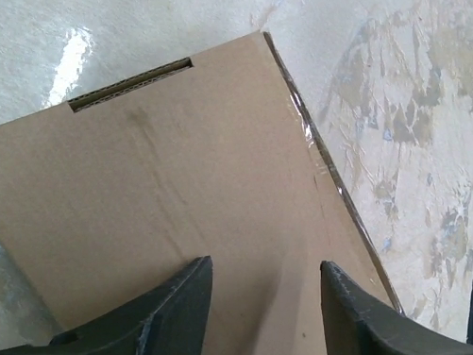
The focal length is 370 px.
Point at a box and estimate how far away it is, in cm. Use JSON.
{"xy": [191, 159], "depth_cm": 14.6}
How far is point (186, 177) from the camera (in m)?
0.144
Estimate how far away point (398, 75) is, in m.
0.270
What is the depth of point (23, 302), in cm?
14.2
